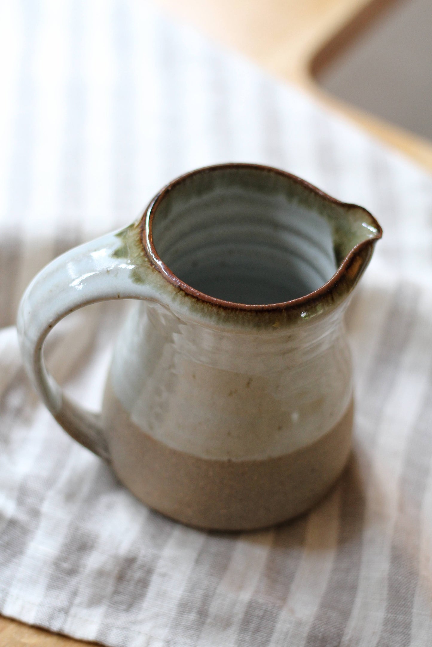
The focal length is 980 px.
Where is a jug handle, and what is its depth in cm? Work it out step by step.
Location: (61, 300)
Edge pixels: (57, 420), (87, 244)
Apparent span = √((87 - 57)² + (420 - 244)²) = 179 px
True span ≈ 6.1 cm
Depth = focal length × true span / apparent span = 980 × 6.1 / 179 = 33.4 cm
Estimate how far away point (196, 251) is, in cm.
38.5
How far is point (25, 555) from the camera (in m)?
0.376
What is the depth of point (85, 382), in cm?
45.2
